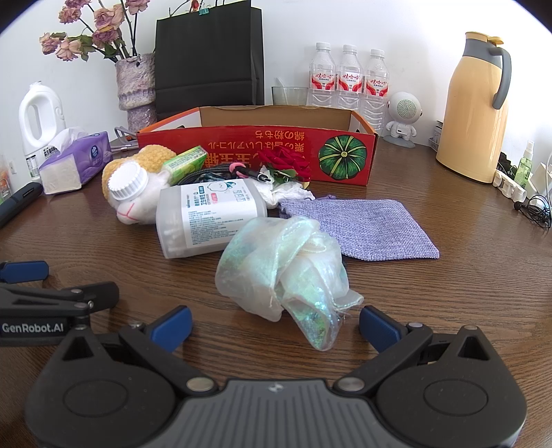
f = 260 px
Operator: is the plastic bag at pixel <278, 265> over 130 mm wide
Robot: no
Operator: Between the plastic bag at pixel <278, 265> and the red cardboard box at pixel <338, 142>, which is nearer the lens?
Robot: the plastic bag
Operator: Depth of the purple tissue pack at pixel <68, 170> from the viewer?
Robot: 302 mm
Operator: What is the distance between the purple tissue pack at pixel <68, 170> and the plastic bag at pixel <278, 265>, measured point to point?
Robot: 416 mm
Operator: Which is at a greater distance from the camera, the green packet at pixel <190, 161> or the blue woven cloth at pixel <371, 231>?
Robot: the green packet
